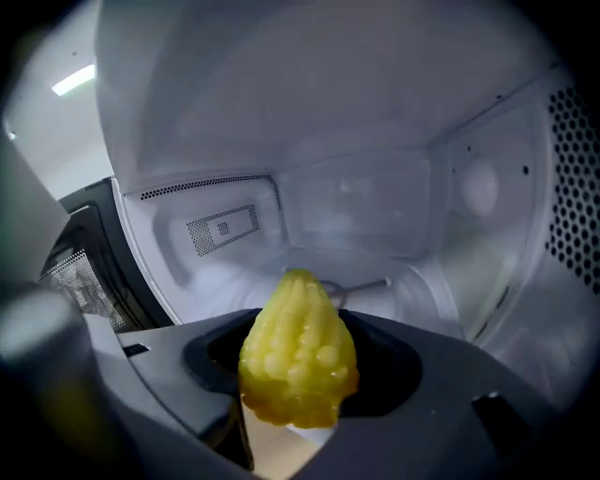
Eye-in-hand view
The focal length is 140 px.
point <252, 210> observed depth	0.26 m
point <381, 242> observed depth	0.22 m
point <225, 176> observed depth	0.19 m
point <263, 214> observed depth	0.29 m
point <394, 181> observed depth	0.18 m
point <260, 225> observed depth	0.29 m
